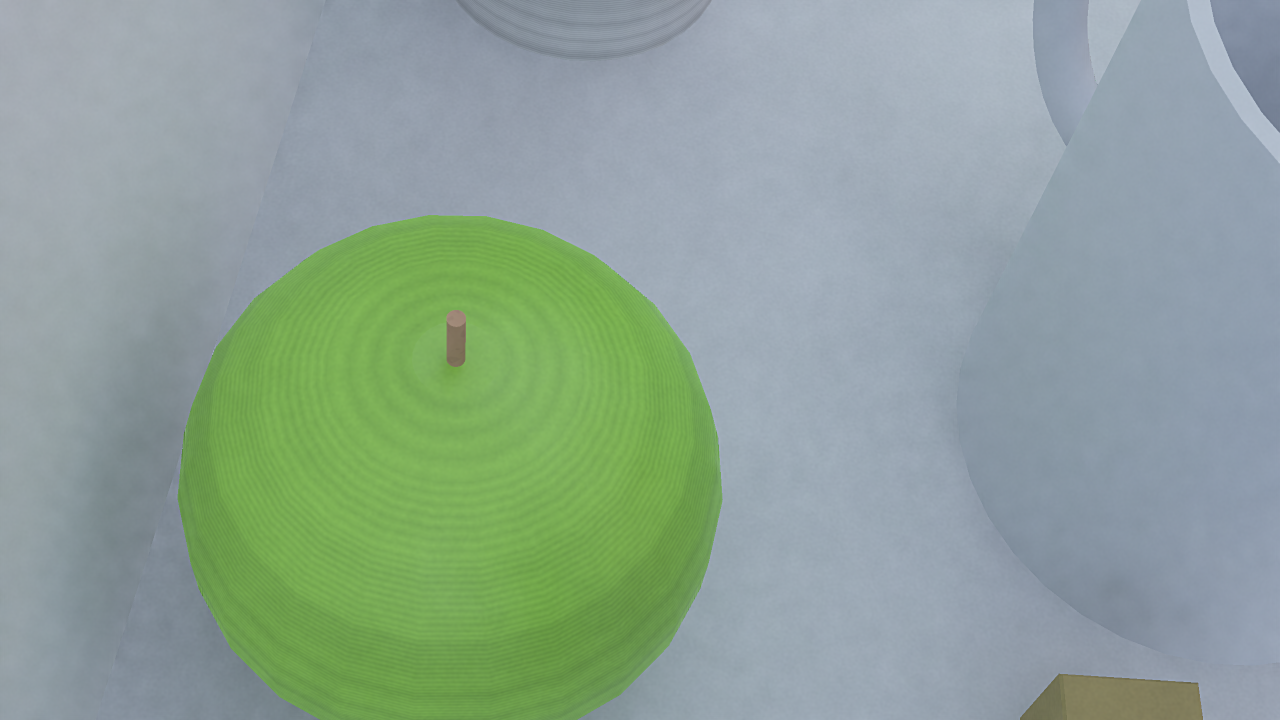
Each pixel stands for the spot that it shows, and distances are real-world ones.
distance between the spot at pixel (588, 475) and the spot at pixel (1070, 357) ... 8.2 cm
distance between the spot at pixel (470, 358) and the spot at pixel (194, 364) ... 8.7 cm
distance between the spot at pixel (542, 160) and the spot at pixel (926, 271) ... 7.7 cm
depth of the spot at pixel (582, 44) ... 34.6 cm
